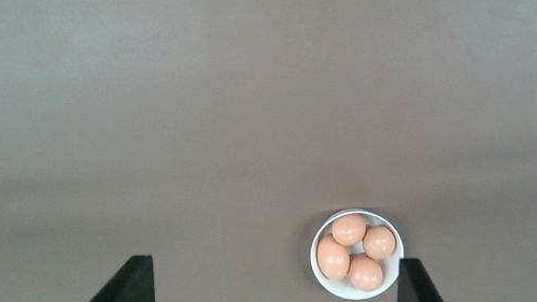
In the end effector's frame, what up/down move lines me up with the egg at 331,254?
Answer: Down by 15.8 centimetres.
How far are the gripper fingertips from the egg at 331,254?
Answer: Approx. 38.5 centimetres.
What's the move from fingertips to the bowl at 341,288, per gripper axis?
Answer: Right by 5.9 centimetres, then down by 20.6 centimetres, then forward by 35.0 centimetres.
